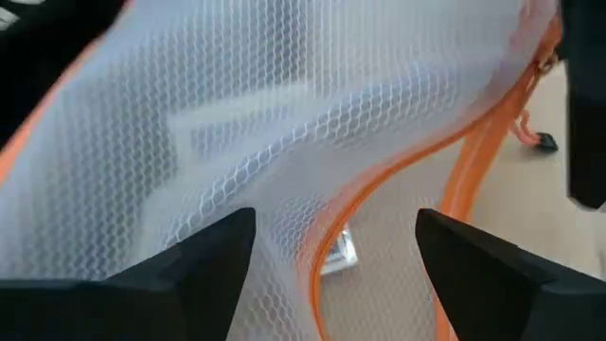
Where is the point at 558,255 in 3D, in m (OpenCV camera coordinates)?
(0.142, 0.046, 0.170)

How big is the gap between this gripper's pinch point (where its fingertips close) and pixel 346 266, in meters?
0.072

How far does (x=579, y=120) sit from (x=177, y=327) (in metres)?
0.133

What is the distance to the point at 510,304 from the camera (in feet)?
0.213

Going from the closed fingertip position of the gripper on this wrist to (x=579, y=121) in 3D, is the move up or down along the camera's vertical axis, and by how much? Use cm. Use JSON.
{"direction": "up", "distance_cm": 3.6}

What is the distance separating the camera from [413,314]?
0.160 metres

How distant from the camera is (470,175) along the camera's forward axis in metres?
0.194

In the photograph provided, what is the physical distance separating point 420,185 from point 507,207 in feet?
0.170

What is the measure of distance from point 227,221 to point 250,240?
16mm

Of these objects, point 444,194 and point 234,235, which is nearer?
point 234,235

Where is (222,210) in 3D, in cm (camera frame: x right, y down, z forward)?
(-3.0, 1.3, 10.8)

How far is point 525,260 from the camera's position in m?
0.069

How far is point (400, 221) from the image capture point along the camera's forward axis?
18.3 cm

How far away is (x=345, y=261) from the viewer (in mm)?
174

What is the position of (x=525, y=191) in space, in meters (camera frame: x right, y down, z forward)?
(0.137, 0.011, 0.188)

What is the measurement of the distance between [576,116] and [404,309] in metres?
0.115

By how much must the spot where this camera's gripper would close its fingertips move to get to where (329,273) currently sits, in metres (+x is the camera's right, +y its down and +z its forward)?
(0.003, 0.037, 0.062)

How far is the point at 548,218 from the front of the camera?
0.590ft

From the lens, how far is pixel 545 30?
0.112 metres

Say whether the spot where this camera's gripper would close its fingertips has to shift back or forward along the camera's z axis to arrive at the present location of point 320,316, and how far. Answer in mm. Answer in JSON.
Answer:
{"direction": "forward", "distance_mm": 51}

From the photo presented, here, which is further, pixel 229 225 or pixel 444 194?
pixel 444 194

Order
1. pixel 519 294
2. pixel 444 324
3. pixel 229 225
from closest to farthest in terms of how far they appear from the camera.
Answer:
pixel 519 294
pixel 229 225
pixel 444 324

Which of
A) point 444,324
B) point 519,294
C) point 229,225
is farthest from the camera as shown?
point 444,324

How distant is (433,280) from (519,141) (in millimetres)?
161

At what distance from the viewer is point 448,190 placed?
190 mm

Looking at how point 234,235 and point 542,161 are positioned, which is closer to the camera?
point 234,235
